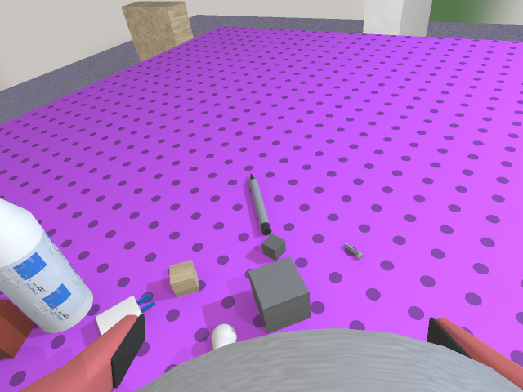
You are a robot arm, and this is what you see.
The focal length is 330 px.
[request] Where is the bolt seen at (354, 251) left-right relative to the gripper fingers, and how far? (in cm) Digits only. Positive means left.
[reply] -10.6
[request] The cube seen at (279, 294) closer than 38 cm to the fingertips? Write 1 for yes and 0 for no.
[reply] 1
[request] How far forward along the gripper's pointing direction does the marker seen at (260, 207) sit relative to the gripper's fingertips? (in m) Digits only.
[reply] 0.366
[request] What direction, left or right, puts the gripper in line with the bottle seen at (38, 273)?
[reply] left
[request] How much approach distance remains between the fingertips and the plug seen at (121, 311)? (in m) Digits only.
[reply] 0.237
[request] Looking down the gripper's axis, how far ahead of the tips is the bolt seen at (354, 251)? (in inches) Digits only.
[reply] 11.3
